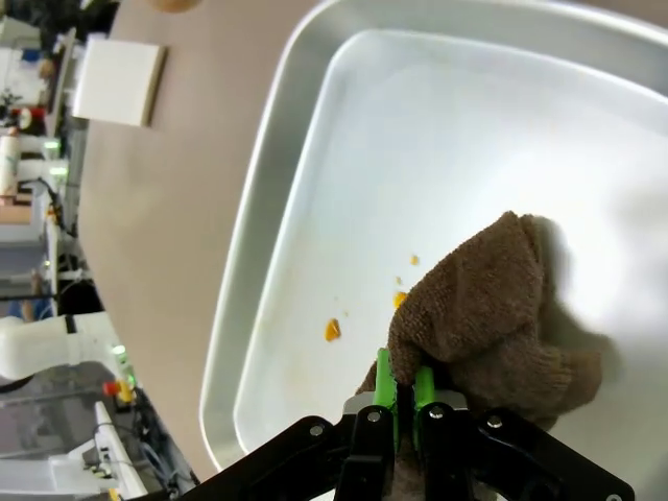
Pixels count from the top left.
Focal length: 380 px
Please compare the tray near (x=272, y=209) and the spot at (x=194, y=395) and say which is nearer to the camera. The tray near (x=272, y=209)
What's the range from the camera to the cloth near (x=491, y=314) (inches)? 4.5 in
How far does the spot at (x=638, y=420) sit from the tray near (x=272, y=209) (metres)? 0.228 m
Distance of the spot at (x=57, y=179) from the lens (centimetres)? 168.9 cm
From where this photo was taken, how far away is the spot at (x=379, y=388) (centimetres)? 11.4 cm
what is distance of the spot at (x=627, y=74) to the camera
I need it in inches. 4.0 in
